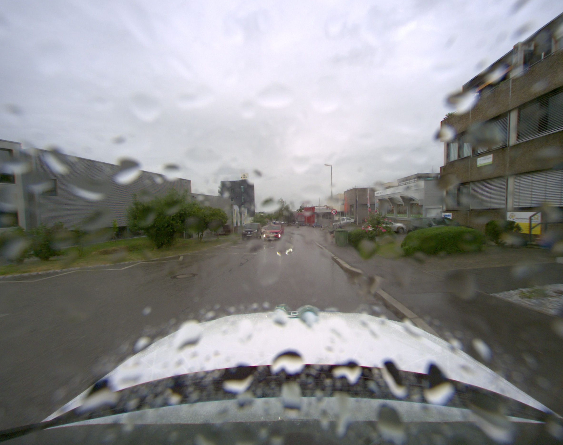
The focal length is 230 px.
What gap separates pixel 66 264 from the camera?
9.82 m

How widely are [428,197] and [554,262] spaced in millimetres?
20513

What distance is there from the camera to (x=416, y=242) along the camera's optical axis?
29.1 ft

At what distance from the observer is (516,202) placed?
1082cm

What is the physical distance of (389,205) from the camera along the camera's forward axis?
35.3 meters

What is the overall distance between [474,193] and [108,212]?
32.5m

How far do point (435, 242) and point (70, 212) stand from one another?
2847cm

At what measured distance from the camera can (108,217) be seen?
25.6 metres

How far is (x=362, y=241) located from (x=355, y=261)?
17.8ft

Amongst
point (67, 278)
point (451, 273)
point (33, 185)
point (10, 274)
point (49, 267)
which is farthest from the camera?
point (33, 185)

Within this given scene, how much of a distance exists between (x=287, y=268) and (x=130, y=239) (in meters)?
24.4

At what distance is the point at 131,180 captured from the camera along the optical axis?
2861cm

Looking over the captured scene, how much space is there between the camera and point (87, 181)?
2362 centimetres

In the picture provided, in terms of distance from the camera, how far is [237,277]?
7.04 metres

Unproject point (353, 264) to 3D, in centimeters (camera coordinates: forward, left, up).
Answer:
(778, -250, -141)

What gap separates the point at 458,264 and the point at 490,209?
8.93m

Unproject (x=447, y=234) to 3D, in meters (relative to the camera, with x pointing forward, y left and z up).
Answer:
(8.59, -6.44, -0.48)

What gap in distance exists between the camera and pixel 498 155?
11660mm

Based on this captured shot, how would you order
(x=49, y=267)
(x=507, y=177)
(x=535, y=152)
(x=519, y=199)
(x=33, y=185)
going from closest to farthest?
(x=49, y=267), (x=535, y=152), (x=519, y=199), (x=507, y=177), (x=33, y=185)

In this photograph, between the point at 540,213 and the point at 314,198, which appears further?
the point at 314,198

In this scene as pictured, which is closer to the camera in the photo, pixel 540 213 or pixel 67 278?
pixel 67 278

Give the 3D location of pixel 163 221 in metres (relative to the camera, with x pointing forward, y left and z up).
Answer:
(13.35, 6.59, 0.04)

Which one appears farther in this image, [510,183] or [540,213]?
[510,183]
